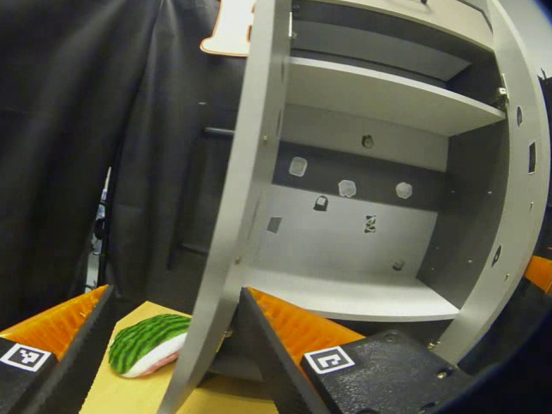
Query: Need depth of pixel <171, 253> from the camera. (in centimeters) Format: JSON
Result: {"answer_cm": 80.5}
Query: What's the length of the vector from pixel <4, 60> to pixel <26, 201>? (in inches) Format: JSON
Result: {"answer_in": 13.6}
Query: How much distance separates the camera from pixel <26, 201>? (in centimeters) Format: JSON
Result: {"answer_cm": 39.6}
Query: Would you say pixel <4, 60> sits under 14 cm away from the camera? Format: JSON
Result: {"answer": false}
